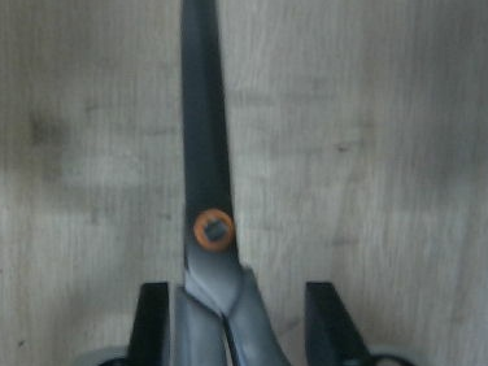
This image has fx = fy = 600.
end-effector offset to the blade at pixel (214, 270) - 0.7 cm left, 1.9 cm up, 1.5 cm back.
